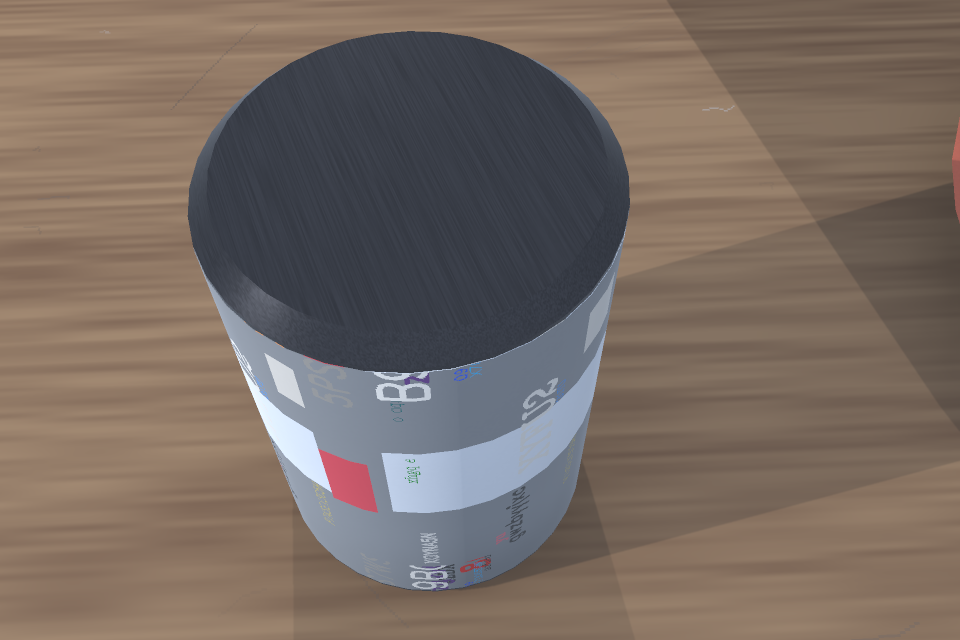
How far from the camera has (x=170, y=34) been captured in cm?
34.3

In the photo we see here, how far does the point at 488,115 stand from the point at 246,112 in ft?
0.137

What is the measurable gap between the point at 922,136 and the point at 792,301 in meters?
0.084

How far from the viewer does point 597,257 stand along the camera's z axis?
15.2 centimetres

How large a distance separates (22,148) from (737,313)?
230mm

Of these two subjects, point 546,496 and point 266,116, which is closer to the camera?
point 266,116

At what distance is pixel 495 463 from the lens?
177mm

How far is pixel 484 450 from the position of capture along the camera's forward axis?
171 millimetres

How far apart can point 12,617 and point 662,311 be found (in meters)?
0.184

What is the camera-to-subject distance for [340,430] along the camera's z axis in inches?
6.43

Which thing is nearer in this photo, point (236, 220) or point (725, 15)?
point (236, 220)

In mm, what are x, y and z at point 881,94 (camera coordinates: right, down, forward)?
(134, -75, 325)

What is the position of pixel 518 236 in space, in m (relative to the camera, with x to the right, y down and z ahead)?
(0.006, -0.013, 0.152)

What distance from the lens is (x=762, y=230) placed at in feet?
0.961

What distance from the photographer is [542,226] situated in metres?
0.153

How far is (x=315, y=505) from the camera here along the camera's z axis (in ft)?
0.677

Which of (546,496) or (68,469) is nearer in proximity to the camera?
(546,496)
